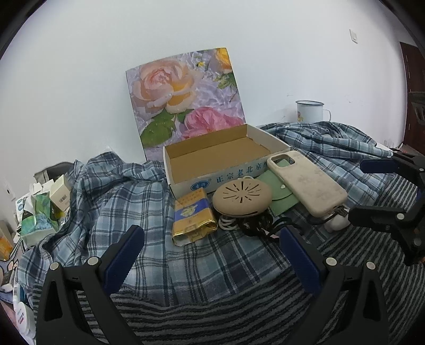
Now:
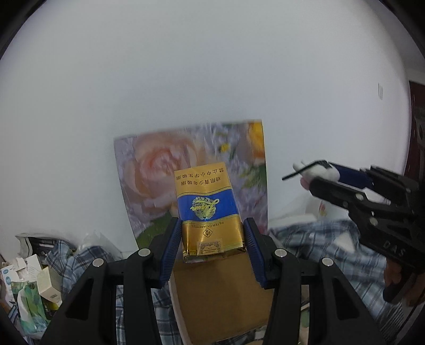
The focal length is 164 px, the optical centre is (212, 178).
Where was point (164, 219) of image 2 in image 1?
[162, 114]
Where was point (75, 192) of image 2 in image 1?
[93, 118]
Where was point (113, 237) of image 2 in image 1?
[122, 152]
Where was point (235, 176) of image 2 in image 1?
[210, 80]
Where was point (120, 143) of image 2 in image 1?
[130, 72]
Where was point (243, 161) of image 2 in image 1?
[215, 71]
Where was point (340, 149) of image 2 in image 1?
[311, 75]
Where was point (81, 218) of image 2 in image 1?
[96, 140]
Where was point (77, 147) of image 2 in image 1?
[97, 84]
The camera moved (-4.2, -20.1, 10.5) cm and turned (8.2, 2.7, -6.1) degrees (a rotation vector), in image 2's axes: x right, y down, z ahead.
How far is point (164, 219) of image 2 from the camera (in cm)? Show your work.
Same point in image 1: (162, 114)
Lens distortion: too large to triangulate
Estimated depth ~ 30.0 cm
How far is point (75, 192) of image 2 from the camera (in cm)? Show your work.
Same point in image 1: (93, 118)
Lens distortion: too large to triangulate
Estimated depth ~ 28.2 cm
